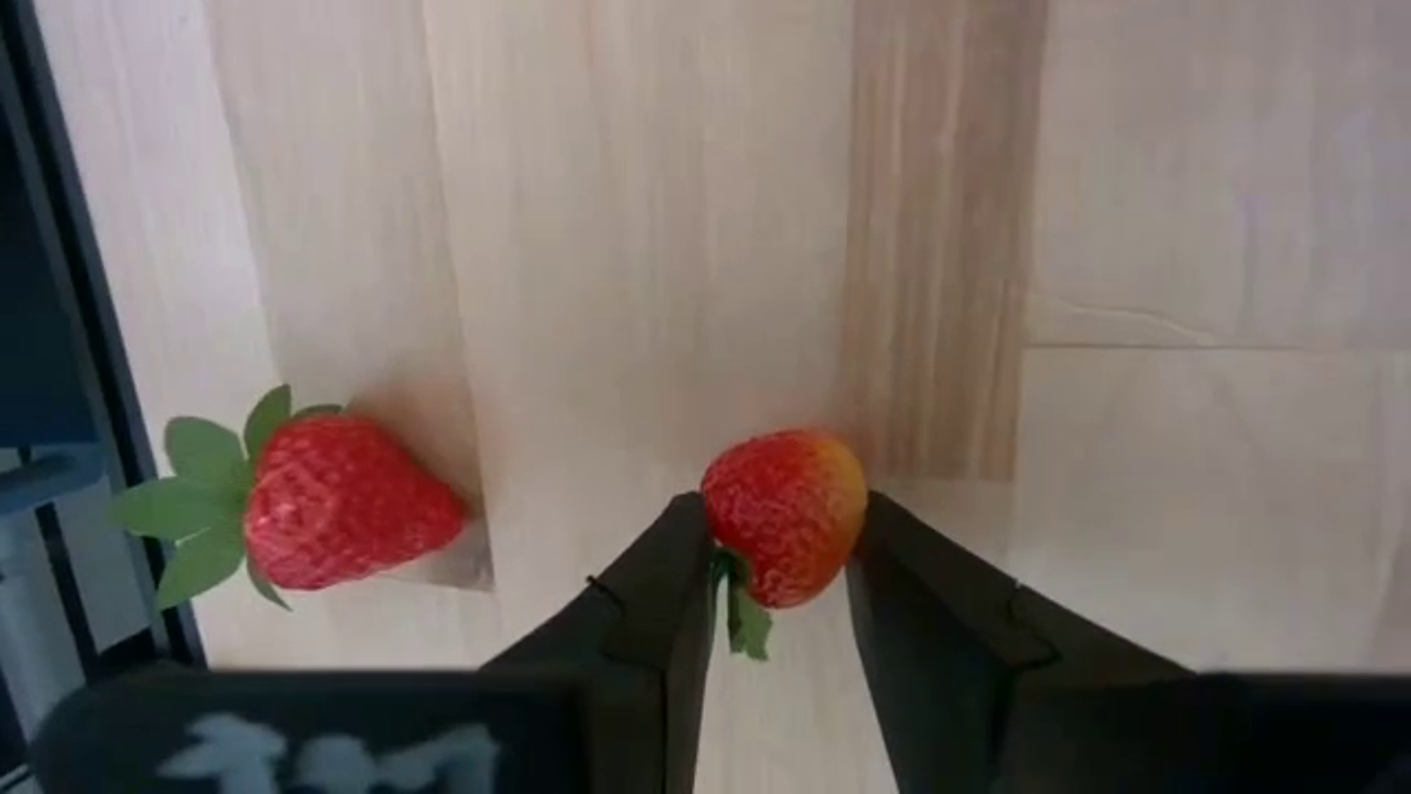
The small red strawberry sits 91 mm from the camera.
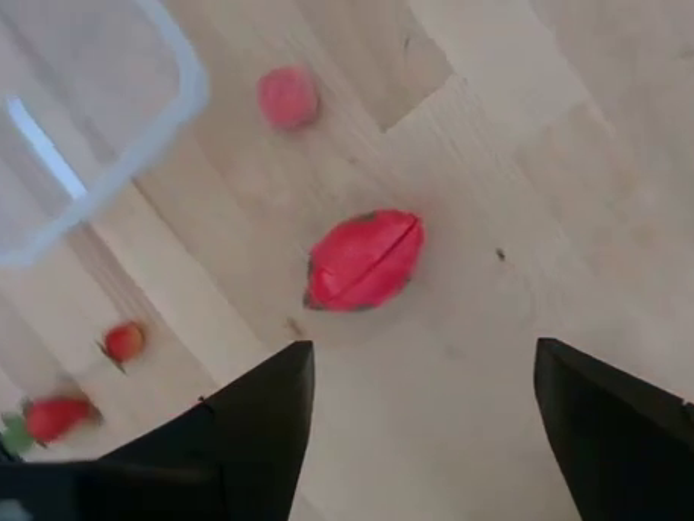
The large strawberry sits 242 mm from the camera.
